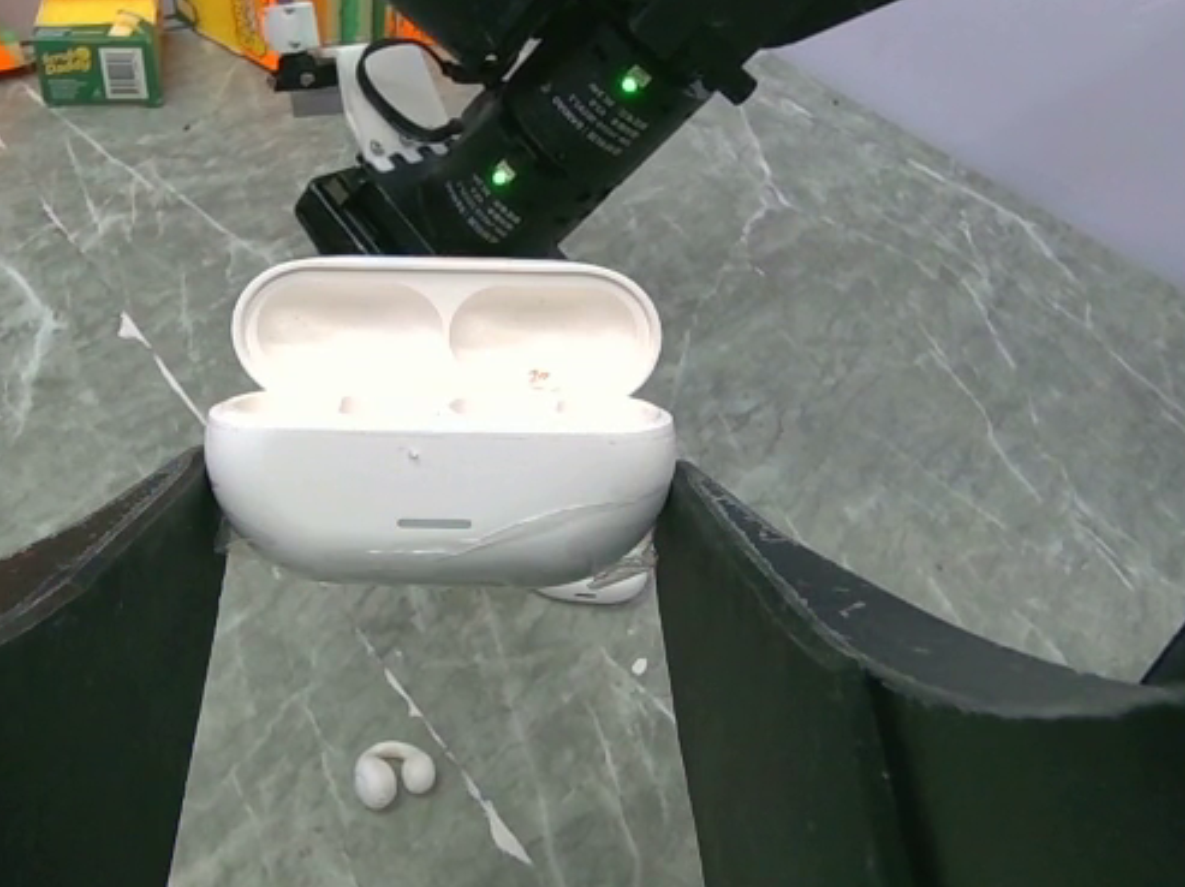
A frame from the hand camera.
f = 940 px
Depth estimate for the white charging case at (445,429), please. Measure in cm. 12.5
Check whether the white charging case at (445,429) measures more than 10 centimeters from side to side. no
